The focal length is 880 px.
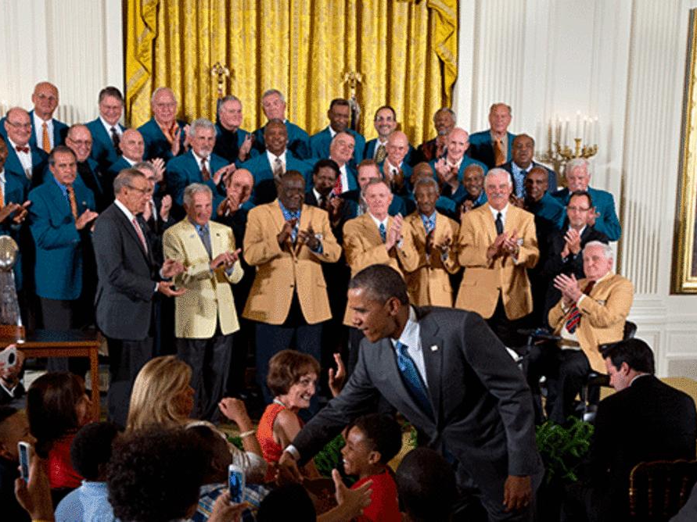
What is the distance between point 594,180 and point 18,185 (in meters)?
5.38

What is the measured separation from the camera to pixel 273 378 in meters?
4.05

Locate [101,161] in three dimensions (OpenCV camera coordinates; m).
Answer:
(-2.02, -0.82, 7.19)

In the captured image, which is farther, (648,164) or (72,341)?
(648,164)

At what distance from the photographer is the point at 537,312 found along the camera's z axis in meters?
7.44

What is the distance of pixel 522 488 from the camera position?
332 centimetres

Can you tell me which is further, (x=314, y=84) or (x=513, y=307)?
(x=314, y=84)

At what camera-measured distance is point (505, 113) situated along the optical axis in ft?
26.0

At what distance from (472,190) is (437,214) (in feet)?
1.79

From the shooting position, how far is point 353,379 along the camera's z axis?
12.1 ft

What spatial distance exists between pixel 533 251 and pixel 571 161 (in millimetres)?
1637

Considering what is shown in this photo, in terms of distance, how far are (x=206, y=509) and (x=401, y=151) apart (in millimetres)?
5228

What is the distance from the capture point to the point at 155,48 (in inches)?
333

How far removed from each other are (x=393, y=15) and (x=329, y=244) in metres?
3.48

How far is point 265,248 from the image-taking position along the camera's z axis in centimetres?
645

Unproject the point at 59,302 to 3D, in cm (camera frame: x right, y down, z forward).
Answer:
(-214, 31, 651)

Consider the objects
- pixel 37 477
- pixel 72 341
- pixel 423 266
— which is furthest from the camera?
pixel 423 266

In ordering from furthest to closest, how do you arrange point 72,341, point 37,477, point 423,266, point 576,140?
point 576,140 > point 423,266 > point 72,341 > point 37,477

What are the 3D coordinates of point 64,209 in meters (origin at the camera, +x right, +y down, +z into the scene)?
(-2.08, -0.38, 6.45)

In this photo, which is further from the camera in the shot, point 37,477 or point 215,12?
point 215,12

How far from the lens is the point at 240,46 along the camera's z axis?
8.72 meters

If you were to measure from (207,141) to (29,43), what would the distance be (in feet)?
6.73

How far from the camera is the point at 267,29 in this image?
874 cm
